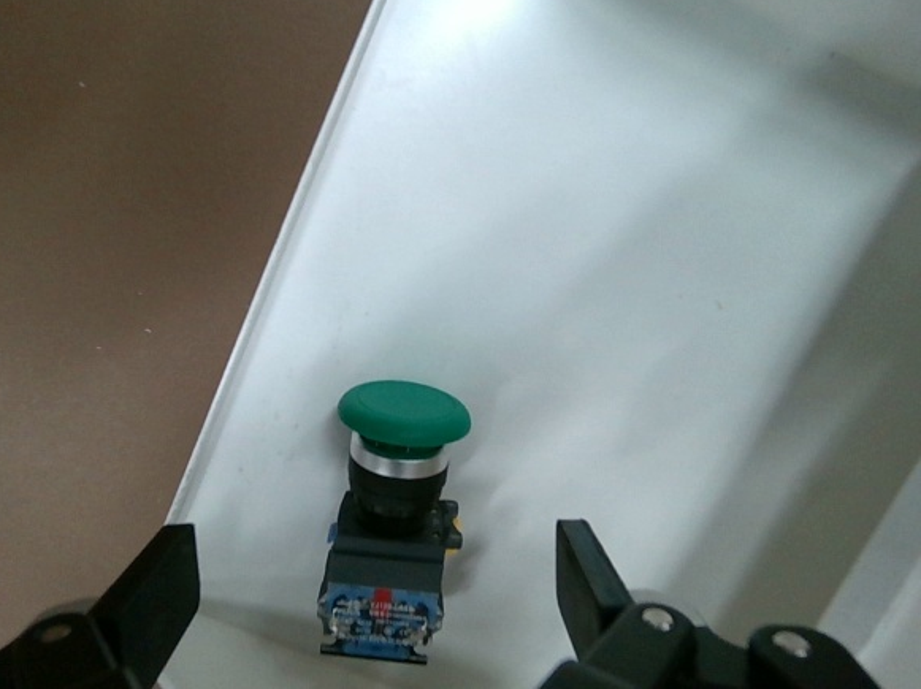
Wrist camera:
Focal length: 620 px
> what's the forward distance to the green-capped button @ (393,412) from the fingertips along the gripper's axis
Answer in meters. Leave out the unit.
0.008
> By how much, and which way, is the green-capped button @ (393,412) off to the side of the gripper? Answer in meters.
0.004 right
